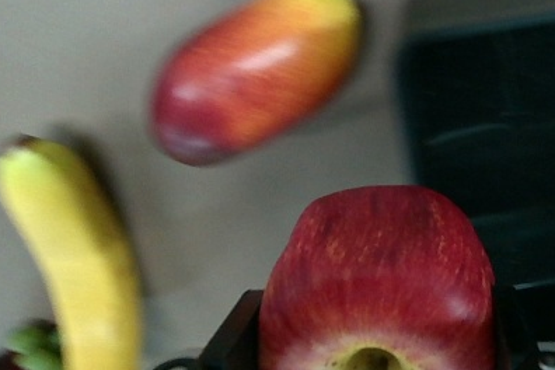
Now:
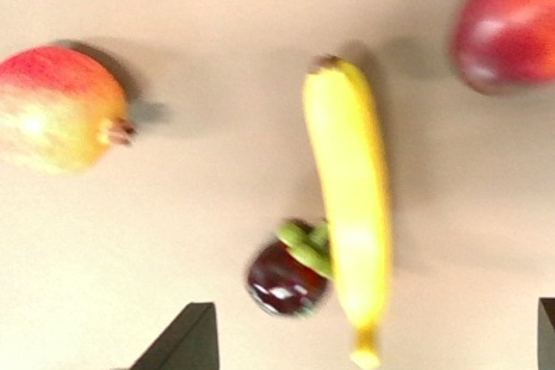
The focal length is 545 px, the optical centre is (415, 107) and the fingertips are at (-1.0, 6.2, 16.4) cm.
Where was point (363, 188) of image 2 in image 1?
[86, 274]
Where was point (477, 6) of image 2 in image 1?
[168, 77]
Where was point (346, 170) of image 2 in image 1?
[63, 257]
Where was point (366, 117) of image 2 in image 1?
[78, 199]
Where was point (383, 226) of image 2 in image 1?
[122, 312]
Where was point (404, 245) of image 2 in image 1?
[164, 331]
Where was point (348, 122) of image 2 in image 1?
[52, 205]
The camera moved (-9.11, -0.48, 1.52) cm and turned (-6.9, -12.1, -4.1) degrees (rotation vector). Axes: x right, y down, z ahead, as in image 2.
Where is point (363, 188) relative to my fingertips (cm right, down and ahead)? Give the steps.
Match in image 1: (86, 274)
Lens distortion: small
Corrected for the turn = (86, 274) rotated by (6.9, 12.1, 4.1) degrees = (226, 175)
Disparity in x = 226 - 363 = -137 px
Pixels from centre = 226 - 415 = -189 px
Depth = (focal length * move right - pixels from centre * move ahead) / disparity = (545 * (-9.11) - (-189) * 1.52) / (-137) = (-4964.95 - (-287.28)) / (-137) = -4677.67 / (-137) = 34.1 cm
Right of the camera = (x - centre x) * depth / focal length = (363 - 415) * 34.1 / 545 = -3.3 cm
Down from the camera = (y - centre y) * depth / focal length = (188 - 107) * 34.1 / 545 = 5.1 cm
Offset = (right, down, depth) - fingertips = (-3.3, 5.1, 34.1) - (-1.0, 6.2, 16.4) = (-2.3, -1.1, 17.7) cm
Between the fingers? no
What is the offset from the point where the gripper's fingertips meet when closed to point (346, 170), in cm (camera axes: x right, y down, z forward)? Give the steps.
Match in image 1: (63, 257)
Lens distortion: small
Corrected for the turn = (63, 257) rotated by (6.9, 12.1, 4.1) degrees = (208, 158)
Disparity in x = 208 - 346 = -138 px
Pixels from centre = 208 - 415 = -207 px
Depth = (focal length * move right - pixels from centre * move ahead) / disparity = (545 * (-9.11) - (-207) * 1.52) / (-138) = (-4964.95 - (-314.64)) / (-138) = -4650.31 / (-138) = 33.7 cm
Right of the camera = (x - centre x) * depth / focal length = (346 - 415) * 33.7 / 545 = -4.3 cm
Down from the camera = (y - centre y) * depth / focal length = (170 - 107) * 33.7 / 545 = 3.9 cm
Offset = (right, down, depth) - fingertips = (-4.3, 3.9, 33.7) - (-1.0, 6.2, 16.4) = (-3.3, -2.3, 17.3) cm
Between the fingers? no
